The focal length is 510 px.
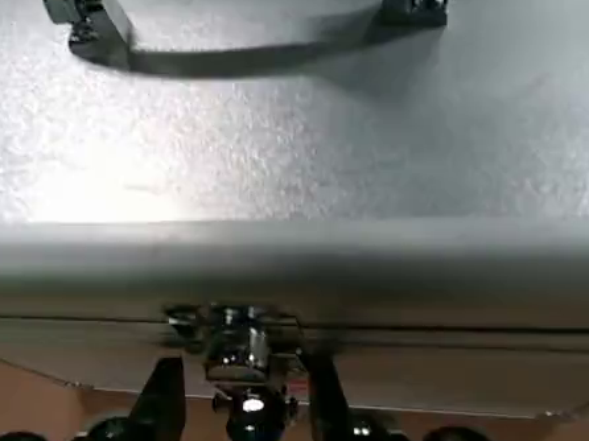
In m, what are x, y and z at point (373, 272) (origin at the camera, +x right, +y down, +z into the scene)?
(0.016, 0.011, 0.105)

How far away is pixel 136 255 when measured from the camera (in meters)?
0.11

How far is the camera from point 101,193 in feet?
0.39

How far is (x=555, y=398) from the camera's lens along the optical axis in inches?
7.38

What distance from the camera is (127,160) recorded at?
0.12 metres

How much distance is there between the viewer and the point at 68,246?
11.6 centimetres

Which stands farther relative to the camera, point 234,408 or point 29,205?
point 234,408

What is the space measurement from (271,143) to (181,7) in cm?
6.1

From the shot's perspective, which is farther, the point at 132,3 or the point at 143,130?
the point at 132,3

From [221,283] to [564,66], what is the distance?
0.09 meters

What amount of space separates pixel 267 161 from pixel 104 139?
4.4 centimetres

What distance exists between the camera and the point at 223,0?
149 mm

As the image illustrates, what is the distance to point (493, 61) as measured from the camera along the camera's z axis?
4.84 inches

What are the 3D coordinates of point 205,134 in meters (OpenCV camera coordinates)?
(-0.022, -0.021, 0.125)

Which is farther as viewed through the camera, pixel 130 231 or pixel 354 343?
pixel 354 343

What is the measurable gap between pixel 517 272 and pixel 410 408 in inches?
5.74

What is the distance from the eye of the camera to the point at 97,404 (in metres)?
0.26

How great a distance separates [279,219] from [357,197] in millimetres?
17

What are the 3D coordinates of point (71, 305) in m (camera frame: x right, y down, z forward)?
(-0.056, 0.021, 0.127)

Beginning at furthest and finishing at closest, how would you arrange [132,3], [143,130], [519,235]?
1. [132,3]
2. [143,130]
3. [519,235]

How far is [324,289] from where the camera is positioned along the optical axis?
0.352 feet

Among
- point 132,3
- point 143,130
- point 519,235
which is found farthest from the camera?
point 132,3
